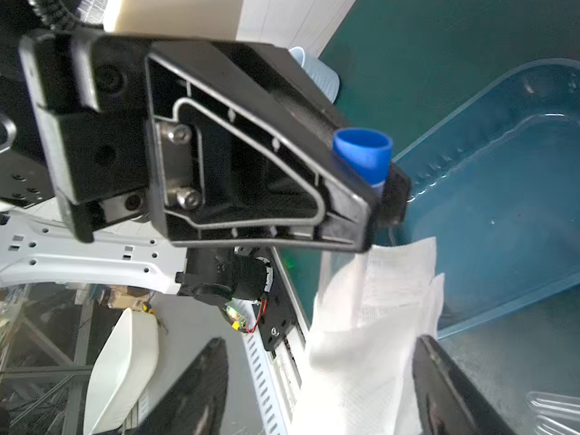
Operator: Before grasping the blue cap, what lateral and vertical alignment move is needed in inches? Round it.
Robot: right by 1in and up by 2in
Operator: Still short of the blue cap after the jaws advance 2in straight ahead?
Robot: no
